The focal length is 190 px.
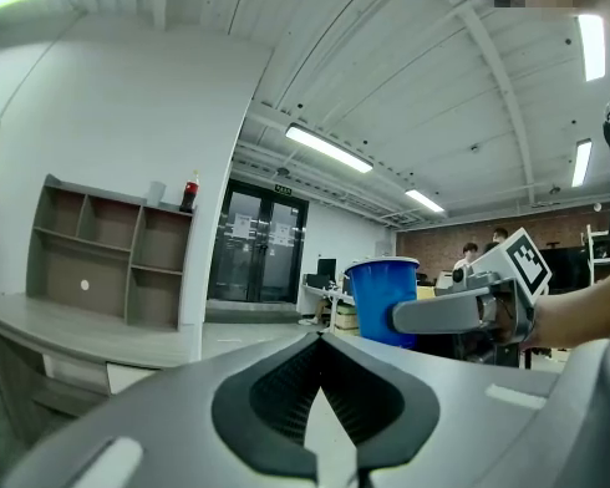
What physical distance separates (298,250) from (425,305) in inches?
159.05

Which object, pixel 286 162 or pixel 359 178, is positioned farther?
pixel 359 178

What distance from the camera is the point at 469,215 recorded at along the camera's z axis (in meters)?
3.61

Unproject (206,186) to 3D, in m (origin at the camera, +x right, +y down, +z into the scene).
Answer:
(-0.563, -0.326, 0.988)

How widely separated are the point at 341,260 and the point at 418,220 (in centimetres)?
257.3

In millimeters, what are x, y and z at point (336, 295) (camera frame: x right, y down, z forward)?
(499, 827, 2904)

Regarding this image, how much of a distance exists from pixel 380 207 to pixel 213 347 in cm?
443.2

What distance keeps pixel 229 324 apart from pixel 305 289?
1693 mm

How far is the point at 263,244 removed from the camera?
3.81 m

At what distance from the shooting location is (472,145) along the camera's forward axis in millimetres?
1799

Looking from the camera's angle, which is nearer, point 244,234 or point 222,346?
point 222,346

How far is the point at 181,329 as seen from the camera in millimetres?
792

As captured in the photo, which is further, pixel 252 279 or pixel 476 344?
pixel 252 279

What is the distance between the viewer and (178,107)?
0.90 metres

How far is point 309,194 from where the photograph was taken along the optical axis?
4023 mm

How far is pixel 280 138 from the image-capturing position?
2.55m

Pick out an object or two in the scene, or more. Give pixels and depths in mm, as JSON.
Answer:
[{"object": "blue cup", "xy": [381, 300], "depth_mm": 149}]

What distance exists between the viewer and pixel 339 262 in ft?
14.84
